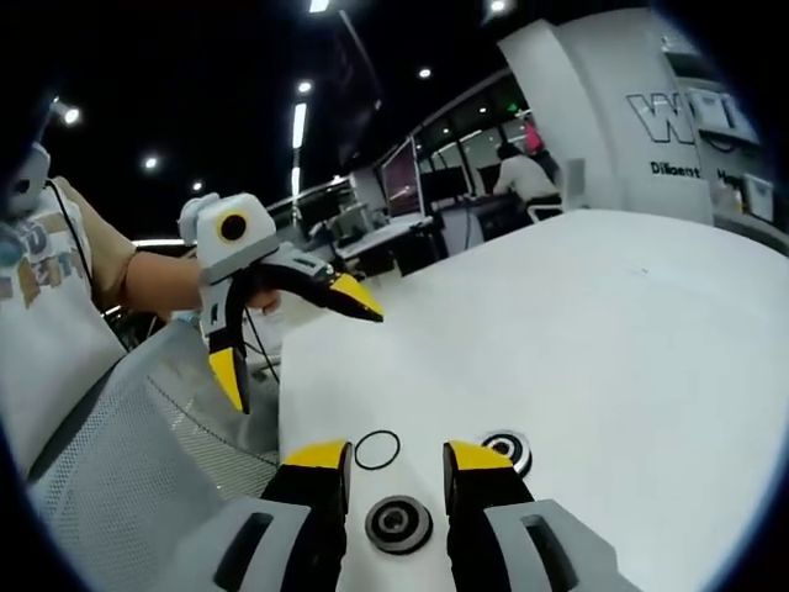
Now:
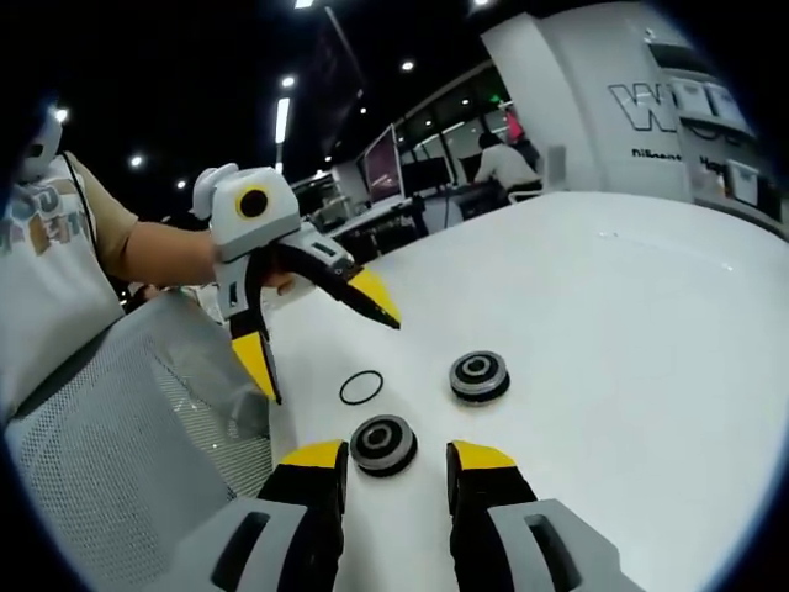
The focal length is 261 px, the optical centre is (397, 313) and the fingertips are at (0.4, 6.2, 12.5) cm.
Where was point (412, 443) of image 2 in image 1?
[429, 525]
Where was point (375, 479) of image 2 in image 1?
[394, 555]
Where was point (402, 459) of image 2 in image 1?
[419, 540]
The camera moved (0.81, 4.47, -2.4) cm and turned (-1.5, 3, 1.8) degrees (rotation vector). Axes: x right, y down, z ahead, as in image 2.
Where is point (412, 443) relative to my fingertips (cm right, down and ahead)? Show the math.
Match in image 1: (429, 525)
Lens distortion: too large to triangulate
Estimated depth ≈ 14.8 cm
Right of the camera ≈ 0.9 cm
Down from the camera ≈ 8.1 cm
Offset = (right, down, depth) − fingertips = (0.9, 8.1, 14.8) − (0.4, 6.2, 12.5) = (0.5, 1.9, 2.3) cm
Between the fingers? no
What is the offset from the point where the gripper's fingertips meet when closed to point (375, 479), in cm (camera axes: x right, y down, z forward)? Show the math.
Match in image 1: (394, 555)
Lens distortion: too large to triangulate
Estimated depth ≈ 14.0 cm
Right of the camera ≈ -1.4 cm
Down from the camera ≈ 10.4 cm
Offset = (right, down, depth) − fingertips = (-1.4, 10.4, 14.0) − (0.4, 6.2, 12.5) = (-1.8, 4.2, 1.5) cm
Between the fingers? no
